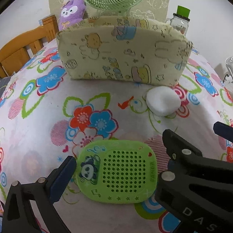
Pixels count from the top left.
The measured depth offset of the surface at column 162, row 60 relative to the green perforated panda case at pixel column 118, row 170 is 1.1 inches.
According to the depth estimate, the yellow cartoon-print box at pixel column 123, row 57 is 5.6 inches from the camera.
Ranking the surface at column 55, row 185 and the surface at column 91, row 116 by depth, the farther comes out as the surface at column 91, row 116.
